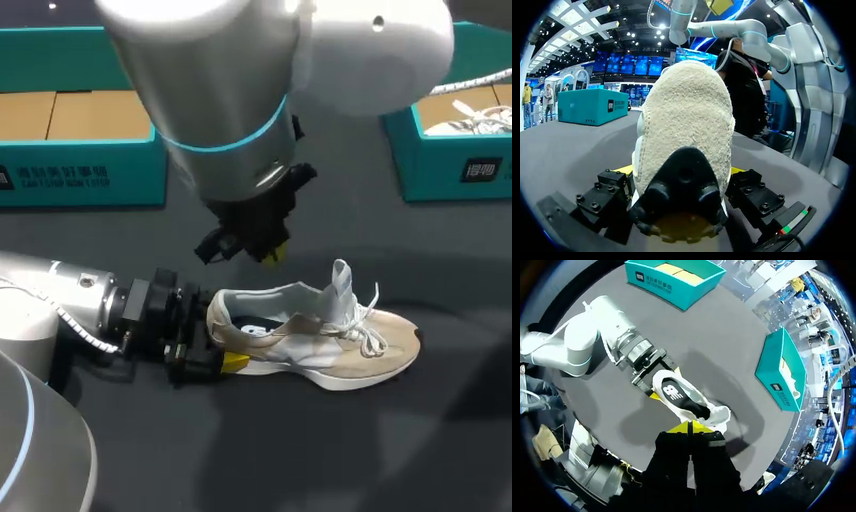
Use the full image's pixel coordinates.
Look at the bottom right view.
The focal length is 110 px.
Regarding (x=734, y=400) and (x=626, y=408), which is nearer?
(x=626, y=408)

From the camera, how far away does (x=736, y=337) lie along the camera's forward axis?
0.442m

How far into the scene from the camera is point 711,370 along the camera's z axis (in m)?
0.396

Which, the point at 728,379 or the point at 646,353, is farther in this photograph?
the point at 728,379

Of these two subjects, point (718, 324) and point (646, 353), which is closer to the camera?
point (646, 353)

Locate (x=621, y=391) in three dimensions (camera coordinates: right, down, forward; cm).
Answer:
(-22.4, 3.6, 31.2)

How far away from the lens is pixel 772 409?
480 mm

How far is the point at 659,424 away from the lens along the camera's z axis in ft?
1.106

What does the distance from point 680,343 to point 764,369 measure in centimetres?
36.8

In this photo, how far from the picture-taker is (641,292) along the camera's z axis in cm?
34.3

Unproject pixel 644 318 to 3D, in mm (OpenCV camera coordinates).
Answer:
(-171, -235, 345)

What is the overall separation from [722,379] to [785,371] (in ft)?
1.734

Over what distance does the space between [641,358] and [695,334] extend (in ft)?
0.783

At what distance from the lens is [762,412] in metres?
0.455

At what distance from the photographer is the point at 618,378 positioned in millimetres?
313

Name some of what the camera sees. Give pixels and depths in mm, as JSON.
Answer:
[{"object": "shoe", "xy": [701, 409], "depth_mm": 352}, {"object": "black insole", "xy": [673, 391], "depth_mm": 318}]

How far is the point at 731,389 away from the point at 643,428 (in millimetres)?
351

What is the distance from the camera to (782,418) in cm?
51.3
